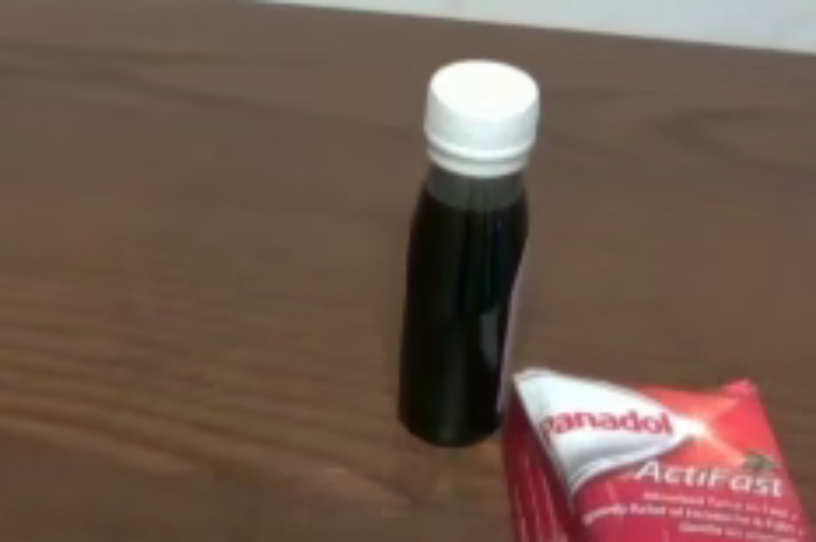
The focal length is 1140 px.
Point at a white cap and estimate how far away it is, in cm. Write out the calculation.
Location: (485, 96)
Edges: (481, 61), (481, 176)
Size in pixels = 176 - 61 = 115 px
Physical size ~ 3.2 cm
Depth = focal length * physical size / size in pixels = 1140 * 3.2 / 115 = 31.7 cm
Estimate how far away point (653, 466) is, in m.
0.29
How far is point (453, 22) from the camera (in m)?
0.62
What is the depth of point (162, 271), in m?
0.42
